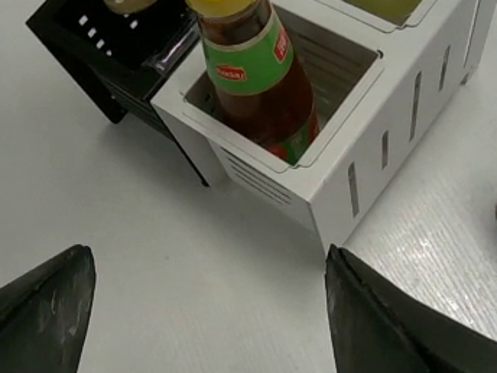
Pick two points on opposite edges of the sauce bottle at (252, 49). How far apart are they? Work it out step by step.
True span ≈ 3.8 cm
Edge pixels: (207, 65), (288, 38)
Apparent span = √((288 - 207)² + (65 - 38)²) = 85 px
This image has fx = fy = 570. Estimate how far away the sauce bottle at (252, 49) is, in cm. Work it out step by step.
Depth = focal length × true span / apparent span = 570 × 3.8 / 85 = 25.5 cm
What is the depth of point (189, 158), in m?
0.375
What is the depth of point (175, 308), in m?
0.397
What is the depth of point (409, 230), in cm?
38.0
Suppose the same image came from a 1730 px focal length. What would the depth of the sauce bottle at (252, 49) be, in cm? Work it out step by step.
Depth = focal length × true span / apparent span = 1730 × 3.8 / 85 = 77.3 cm
